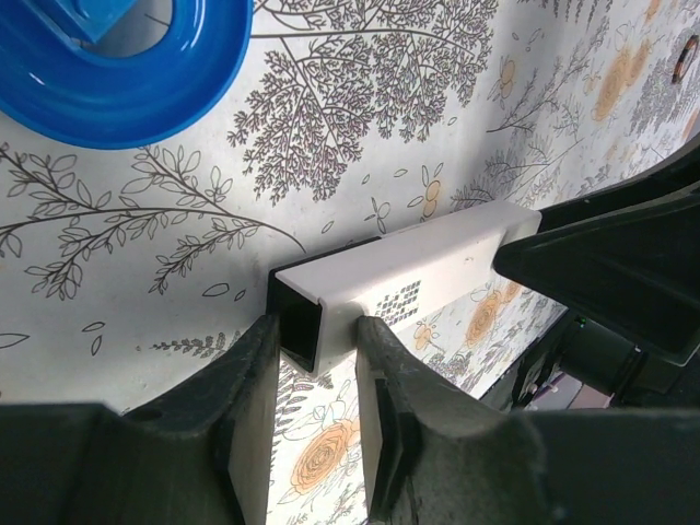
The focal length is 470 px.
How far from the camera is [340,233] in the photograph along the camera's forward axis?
163mm

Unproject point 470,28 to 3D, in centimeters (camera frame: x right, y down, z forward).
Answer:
(4.3, -8.4, 17.0)

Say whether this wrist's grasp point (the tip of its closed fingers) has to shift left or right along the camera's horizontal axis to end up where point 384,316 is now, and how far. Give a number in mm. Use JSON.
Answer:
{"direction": "right", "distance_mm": 20}

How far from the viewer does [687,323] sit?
182 mm

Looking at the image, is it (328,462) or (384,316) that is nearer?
(384,316)

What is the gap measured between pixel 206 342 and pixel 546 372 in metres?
0.431

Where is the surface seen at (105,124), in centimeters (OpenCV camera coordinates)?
(-4.4, -2.5, 8.2)

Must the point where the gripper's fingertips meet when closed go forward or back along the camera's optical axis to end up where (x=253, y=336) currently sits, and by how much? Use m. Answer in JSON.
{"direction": "back", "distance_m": 0.031}

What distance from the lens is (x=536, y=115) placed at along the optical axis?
24.3cm

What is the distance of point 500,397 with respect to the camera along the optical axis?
43.0 centimetres

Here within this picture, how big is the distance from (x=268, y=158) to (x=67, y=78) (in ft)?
0.187

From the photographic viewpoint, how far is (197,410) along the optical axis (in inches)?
2.85

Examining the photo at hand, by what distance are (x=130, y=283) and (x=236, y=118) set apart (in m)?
0.047

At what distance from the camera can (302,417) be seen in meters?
0.196

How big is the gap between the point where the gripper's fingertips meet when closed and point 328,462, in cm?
11.5

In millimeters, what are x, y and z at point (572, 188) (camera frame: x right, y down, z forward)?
(157, -52, 339)

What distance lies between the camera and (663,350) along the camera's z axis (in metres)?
0.183

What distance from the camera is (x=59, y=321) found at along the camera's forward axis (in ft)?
0.331

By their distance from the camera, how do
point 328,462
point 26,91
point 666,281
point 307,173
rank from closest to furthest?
point 26,91, point 307,173, point 666,281, point 328,462

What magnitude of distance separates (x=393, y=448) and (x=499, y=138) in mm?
185

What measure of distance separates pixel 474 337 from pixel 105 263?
0.850ft

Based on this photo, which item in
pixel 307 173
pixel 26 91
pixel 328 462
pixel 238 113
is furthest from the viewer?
pixel 328 462

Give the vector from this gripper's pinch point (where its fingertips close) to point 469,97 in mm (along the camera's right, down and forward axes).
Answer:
(56, -86, 40)

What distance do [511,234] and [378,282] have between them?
9.3 cm

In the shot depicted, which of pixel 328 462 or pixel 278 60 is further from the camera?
pixel 328 462

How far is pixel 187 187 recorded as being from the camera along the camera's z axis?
0.365 ft

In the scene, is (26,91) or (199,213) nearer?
(26,91)
